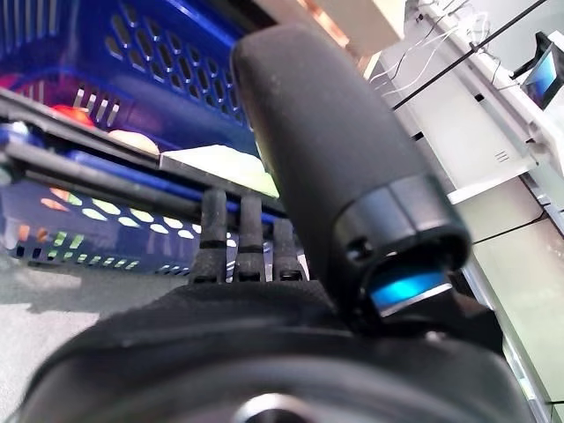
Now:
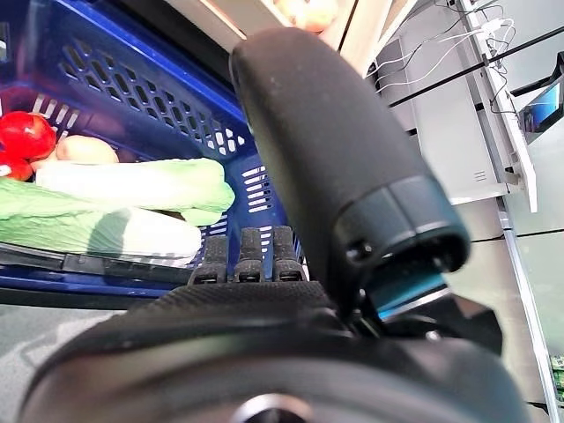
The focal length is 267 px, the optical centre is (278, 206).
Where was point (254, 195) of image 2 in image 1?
hidden
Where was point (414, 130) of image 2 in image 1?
[419, 134]
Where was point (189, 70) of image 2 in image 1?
[230, 34]
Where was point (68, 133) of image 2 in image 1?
[108, 130]
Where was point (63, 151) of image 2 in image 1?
hidden
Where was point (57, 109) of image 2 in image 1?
[99, 101]
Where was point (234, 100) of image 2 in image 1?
hidden
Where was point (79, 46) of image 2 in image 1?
[126, 14]
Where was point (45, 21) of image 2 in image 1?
out of view
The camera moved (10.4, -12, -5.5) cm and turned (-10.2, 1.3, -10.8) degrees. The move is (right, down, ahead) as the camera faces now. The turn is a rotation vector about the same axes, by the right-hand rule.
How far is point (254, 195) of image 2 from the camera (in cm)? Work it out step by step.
Match in image 1: hidden, so can't triangulate
Depth by eye: about 52.2 cm
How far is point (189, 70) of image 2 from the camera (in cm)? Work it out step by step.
Match in image 1: (230, 34)
Lens distortion: small
With the camera's turn undone = (230, 34) rotated by (10.2, -1.3, 10.8) degrees = (259, -51)
Disparity in y = -51 - 70 = -121 px
Pixels from centre = -51 - 206 = -257 px
Depth = (focal length * move down - pixels from centre * move ahead) / disparity = (267 * (-12) - (-257) * (-5.5)) / (-121) = (-3204 - 1413.5) / (-121) = -4617.5 / (-121) = 38.2 cm
